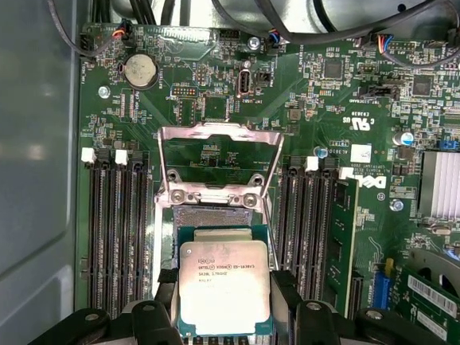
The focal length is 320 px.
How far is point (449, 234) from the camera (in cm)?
20.7
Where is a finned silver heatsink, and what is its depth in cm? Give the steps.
Pixel: (439, 195)
Opposite edges: (439, 152), (439, 218)
Apparent size = 218 - 152 = 66 px
Real size ≈ 4.2 cm
Distance = focal length * real size / apparent size = 320 * 4.2 / 66 = 20.4 cm
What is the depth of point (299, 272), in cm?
20.7
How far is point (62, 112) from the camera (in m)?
0.19
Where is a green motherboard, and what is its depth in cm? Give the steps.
Pixel: (342, 106)
Opposite edges: (78, 170), (421, 176)
Apparent size = sqrt((421 - 78)^2 + (176 - 170)^2) = 343 px
Real size ≈ 22.5 cm
Distance = focal length * real size / apparent size = 320 * 22.5 / 343 = 21.0 cm
